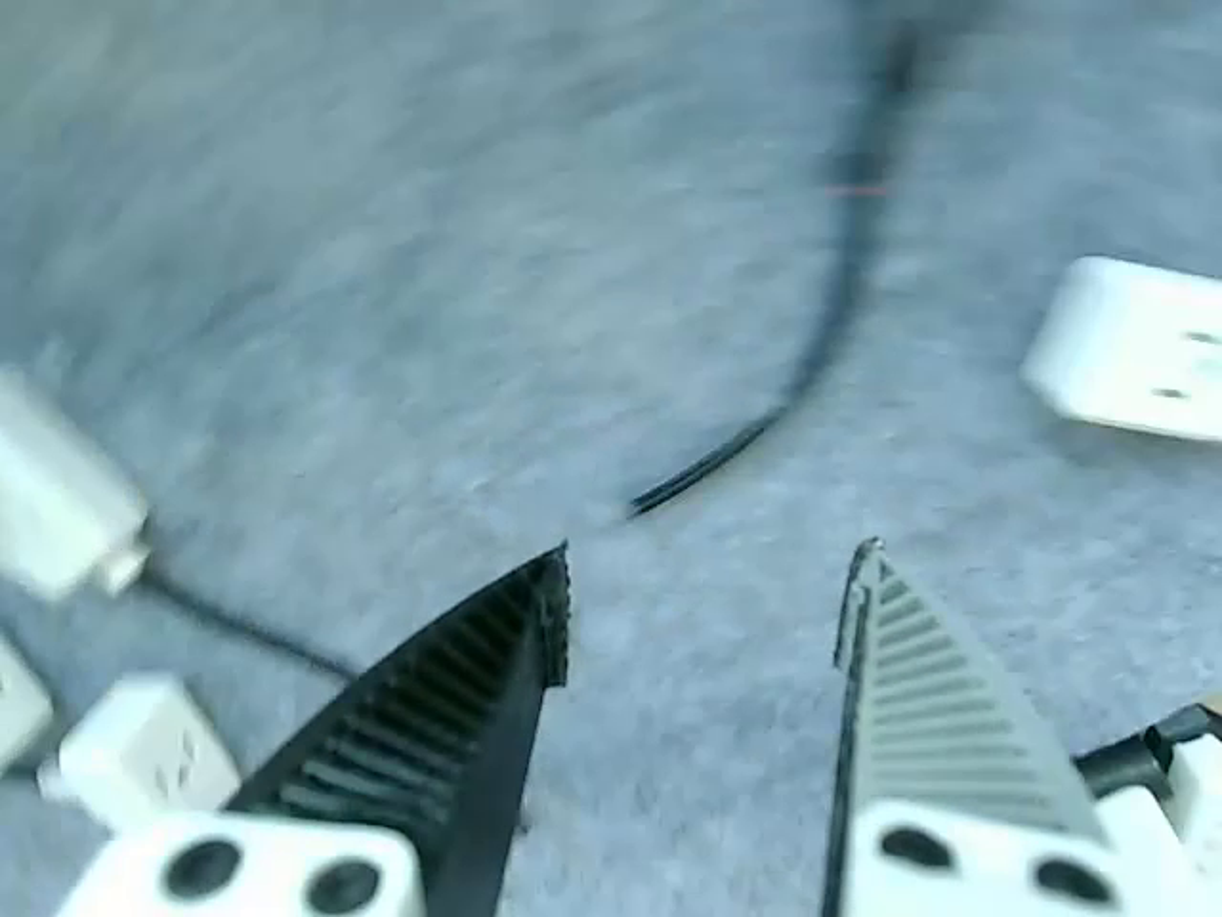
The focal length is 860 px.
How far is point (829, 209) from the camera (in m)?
0.19
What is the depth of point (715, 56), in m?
0.17
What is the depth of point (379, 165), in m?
0.19
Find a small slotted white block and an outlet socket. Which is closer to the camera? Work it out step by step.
Small slotted white block: pixel (142, 753), depth ≈ 24.0 cm
Outlet socket: pixel (1137, 342), depth ≈ 18.4 cm
Compare the depths: 18.4 < 24.0
Answer: outlet socket
